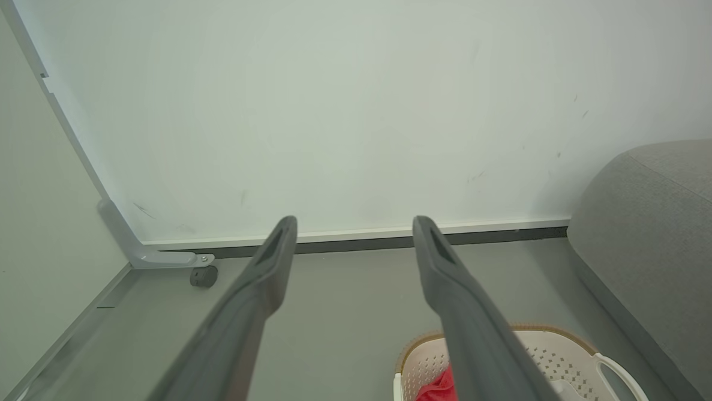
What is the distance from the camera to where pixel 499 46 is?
54.8 centimetres

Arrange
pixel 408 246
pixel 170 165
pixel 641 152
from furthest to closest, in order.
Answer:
pixel 408 246 > pixel 170 165 > pixel 641 152

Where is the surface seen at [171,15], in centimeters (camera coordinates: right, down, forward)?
(-32.4, -32.7, 50.4)

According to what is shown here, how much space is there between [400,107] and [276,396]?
59.6cm

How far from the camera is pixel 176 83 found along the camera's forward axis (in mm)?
559

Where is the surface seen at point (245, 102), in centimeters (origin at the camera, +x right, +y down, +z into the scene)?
(-22.0, -19.6, 58.3)

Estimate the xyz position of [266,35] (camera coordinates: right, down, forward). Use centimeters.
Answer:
(-16.2, -29.9, 52.7)

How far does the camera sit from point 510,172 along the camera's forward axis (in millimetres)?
678

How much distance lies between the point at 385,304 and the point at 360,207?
9.28 inches

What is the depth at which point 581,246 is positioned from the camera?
0.578 metres

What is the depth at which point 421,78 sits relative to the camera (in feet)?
1.879

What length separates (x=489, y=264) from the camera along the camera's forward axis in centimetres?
71.7

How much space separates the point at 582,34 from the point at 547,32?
70mm

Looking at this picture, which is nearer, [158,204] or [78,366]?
[78,366]

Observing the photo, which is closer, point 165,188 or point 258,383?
point 258,383

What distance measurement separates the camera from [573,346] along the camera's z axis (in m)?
0.405

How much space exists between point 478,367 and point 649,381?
0.688 meters

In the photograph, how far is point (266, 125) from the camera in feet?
1.992

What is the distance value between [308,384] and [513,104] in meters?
0.682

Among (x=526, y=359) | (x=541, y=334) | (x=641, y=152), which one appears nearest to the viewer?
(x=526, y=359)

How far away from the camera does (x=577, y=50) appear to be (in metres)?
0.553

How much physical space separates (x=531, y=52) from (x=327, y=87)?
39.5cm
